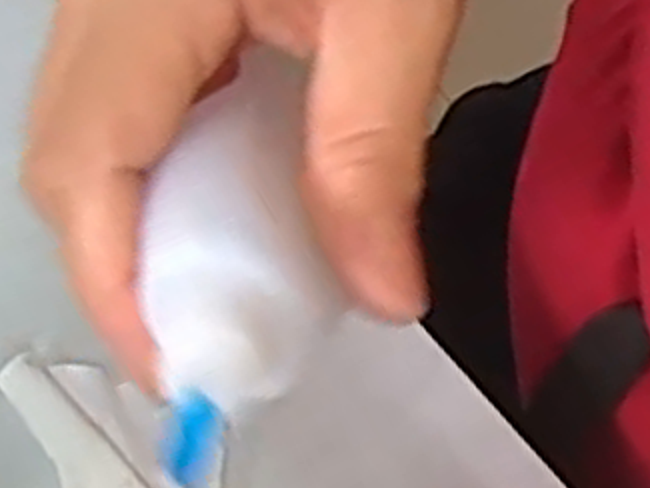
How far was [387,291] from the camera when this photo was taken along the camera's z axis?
21.9 centimetres

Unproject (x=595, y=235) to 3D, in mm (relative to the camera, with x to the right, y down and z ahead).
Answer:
(73, -2, 353)

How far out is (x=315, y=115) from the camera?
0.227 meters

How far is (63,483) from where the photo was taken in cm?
28.5

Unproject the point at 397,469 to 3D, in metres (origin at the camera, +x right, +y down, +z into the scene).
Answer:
(0.016, 0.050, 0.292)

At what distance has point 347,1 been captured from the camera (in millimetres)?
225

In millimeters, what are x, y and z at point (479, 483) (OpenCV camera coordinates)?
(35, 54, 292)

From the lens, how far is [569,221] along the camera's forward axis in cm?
36.3

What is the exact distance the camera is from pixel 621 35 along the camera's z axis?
382mm

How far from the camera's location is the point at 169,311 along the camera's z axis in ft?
0.634

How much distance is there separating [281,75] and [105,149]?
38 mm

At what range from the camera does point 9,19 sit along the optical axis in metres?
0.349

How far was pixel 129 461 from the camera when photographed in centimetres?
28.8
